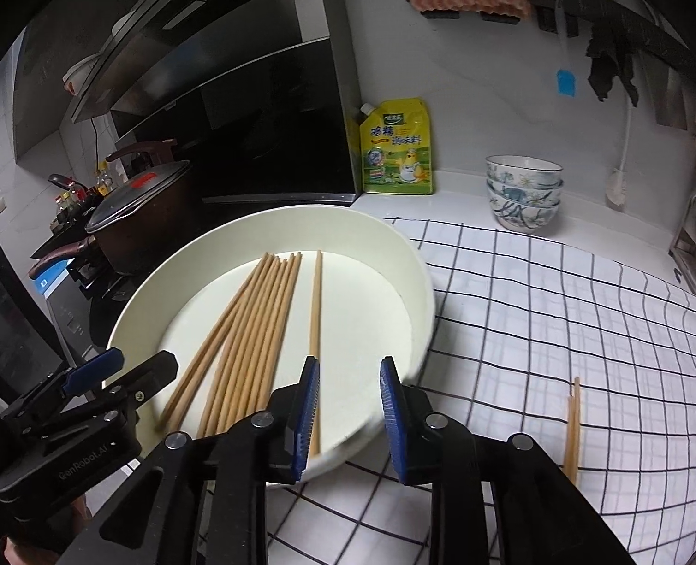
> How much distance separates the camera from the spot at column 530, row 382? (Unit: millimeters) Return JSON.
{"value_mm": 195}
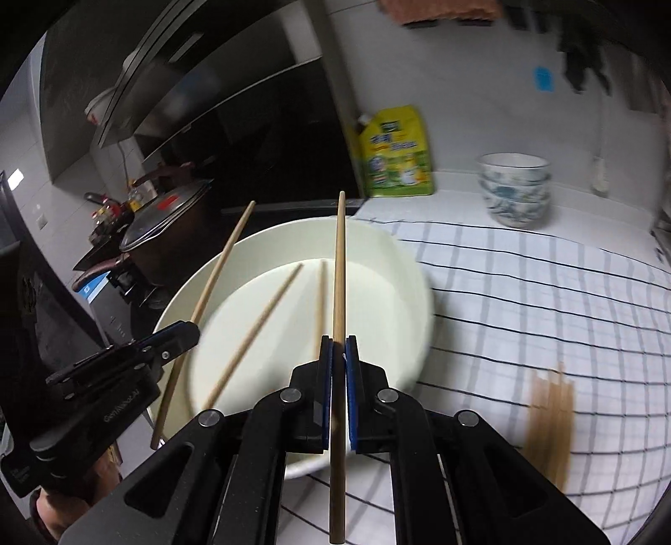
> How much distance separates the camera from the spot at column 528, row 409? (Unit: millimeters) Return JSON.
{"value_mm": 158}
